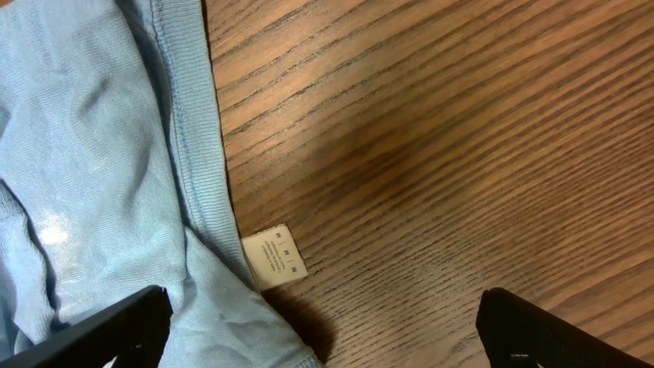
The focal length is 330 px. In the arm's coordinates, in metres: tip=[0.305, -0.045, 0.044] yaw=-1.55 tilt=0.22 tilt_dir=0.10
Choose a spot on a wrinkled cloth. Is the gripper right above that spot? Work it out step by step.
Wrinkled cloth: at (117, 216)
Where the gripper would land: (326, 236)
Error right in the image ≈ -0.084 m
Error up in the image ≈ 0.013 m
Image right, in the arm's axes = (cos(yaw), sin(yaw)) = (cos(-1.55), sin(-1.55)) = (0.021, -1.000)
Image up, in the arm's axes = (-sin(yaw), cos(yaw)) = (1.000, 0.021)
Move = error right × image right + error up × image up = -0.084 × (0.021, -1.000) + 0.013 × (1.000, 0.021) = (0.011, 0.084) m
New position = tip + move = (0.305, -0.045) + (0.011, 0.084) = (0.316, 0.039) m
Length of the move = √(0.011² + 0.084²) = 0.085 m
Lined up (within 0.02 m)? 0.085 ≥ 0.02, so no
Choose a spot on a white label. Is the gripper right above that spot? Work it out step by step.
White label: at (276, 261)
Where the gripper would land: (326, 236)
Error right in the image ≈ -0.022 m
Error up in the image ≈ -0.013 m
Image right, in the arm's axes = (cos(yaw), sin(yaw)) = (cos(-1.55), sin(-1.55)) = (0.021, -1.000)
Image up, in the arm's axes = (-sin(yaw), cos(yaw)) = (1.000, 0.021)
Move = error right × image right + error up × image up = -0.022 × (0.021, -1.000) + (-0.013) × (1.000, 0.021) = (-0.013, 0.022) m
New position = tip + move = (0.305, -0.045) + (-0.013, 0.022) = (0.292, -0.023) m
Length of the move = √((-0.013)² + 0.022²) = 0.026 m
Lined up (within 0.02 m)? 0.026 ≥ 0.02, so no
